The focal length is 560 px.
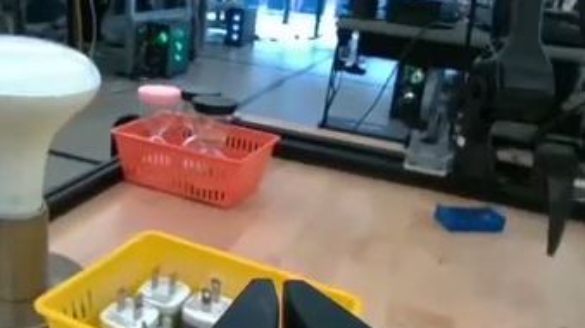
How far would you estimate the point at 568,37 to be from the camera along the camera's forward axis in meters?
1.00

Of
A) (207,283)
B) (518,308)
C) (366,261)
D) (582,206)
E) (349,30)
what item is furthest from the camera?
(349,30)

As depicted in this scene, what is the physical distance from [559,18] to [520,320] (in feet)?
2.30

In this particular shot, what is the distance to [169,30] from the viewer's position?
4527mm

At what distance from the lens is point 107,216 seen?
508 millimetres

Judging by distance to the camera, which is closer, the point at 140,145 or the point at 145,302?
the point at 145,302

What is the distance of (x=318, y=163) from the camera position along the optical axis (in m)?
0.72

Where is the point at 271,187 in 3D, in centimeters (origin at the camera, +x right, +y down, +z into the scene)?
(-2.6, 2.7, 63.5)

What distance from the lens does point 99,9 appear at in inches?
177.46

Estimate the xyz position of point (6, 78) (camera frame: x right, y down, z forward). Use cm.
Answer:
(-14.6, -4.4, 27.2)

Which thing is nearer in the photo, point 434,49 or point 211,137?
point 211,137

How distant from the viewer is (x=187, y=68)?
4606mm

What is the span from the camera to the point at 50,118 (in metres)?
0.29

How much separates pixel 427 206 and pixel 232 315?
577 mm

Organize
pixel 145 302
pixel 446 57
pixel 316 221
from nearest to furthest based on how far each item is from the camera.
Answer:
pixel 145 302, pixel 316 221, pixel 446 57

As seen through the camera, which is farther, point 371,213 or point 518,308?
point 371,213

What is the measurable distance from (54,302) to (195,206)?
276mm

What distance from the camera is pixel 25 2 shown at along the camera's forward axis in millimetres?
4294

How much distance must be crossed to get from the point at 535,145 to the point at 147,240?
1.023 feet

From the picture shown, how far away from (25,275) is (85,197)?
0.21 metres

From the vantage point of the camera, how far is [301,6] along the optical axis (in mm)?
4587

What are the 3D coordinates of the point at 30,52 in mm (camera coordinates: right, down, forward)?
(-143, -61, 294)

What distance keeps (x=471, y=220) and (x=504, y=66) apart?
0.580ft
